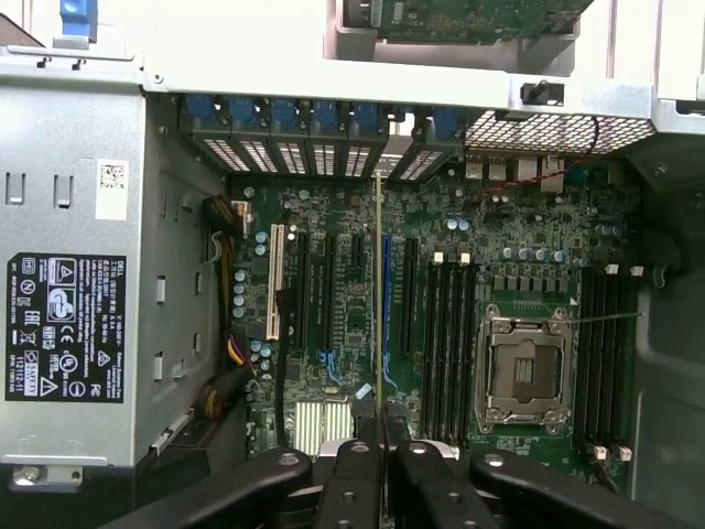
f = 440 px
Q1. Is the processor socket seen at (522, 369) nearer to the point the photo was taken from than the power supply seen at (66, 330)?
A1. No

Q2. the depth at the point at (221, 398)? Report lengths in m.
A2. Approximately 0.27 m

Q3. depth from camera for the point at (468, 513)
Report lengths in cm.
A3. Approximately 7 cm

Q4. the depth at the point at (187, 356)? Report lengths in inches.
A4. Approximately 10 in

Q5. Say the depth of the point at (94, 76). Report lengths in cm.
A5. Approximately 18 cm

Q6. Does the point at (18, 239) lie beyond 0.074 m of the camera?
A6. Yes

